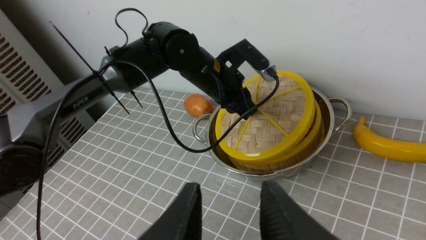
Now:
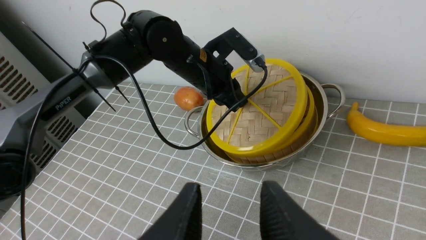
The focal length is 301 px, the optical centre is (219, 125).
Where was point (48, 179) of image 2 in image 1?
[56, 177]
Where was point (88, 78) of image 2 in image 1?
[106, 81]
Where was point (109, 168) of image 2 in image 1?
[116, 169]
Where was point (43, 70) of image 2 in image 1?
[57, 72]
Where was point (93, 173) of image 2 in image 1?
[100, 174]
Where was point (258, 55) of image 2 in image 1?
[270, 65]
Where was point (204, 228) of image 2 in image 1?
[207, 232]
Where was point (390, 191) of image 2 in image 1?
[394, 206]
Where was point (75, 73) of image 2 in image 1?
[94, 75]
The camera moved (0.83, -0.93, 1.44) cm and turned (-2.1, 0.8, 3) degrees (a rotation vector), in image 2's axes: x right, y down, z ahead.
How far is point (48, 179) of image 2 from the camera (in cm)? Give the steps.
In image 1: (56, 177)
Lens distortion: small
With the camera's turn undone = (56, 177) rotated by (2.1, -0.8, -3) degrees = (54, 175)
Shift in x = 54 − 48 = 6 px, too small to triangulate
Depth by eye ≈ 82.7 cm
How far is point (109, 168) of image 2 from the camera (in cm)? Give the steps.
In image 1: (116, 169)
Lens distortion: small
With the camera's turn undone = (116, 169) rotated by (2.1, -0.8, -3) degrees = (114, 163)
Shift in x = 114 − 109 = 5 px, too small to triangulate
Depth by eye ≈ 78.0 cm
